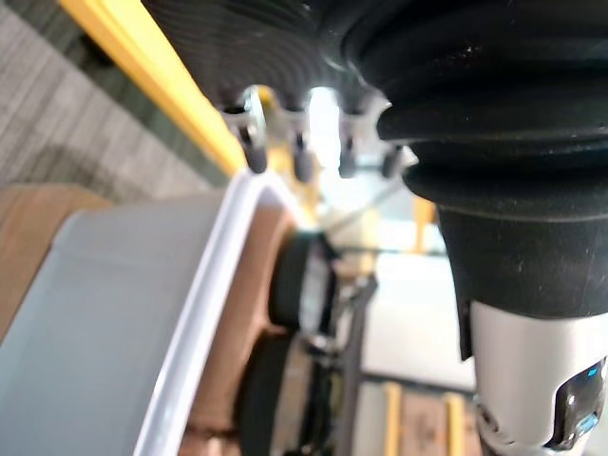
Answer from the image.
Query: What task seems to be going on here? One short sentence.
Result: It's not clear, but the arm may be reaching to pick from or place into a container.
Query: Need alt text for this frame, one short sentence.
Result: Blurry wrist-camera view of a black and silver gripper or arm beside a grey bin, with yellow framing in the background.
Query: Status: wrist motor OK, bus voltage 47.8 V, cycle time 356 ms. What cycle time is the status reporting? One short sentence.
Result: The reported cycle time is 356 ms.
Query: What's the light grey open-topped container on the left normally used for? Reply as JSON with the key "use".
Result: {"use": "holding or carrying items"}
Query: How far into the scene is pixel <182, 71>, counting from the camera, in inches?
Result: 21.0 inches
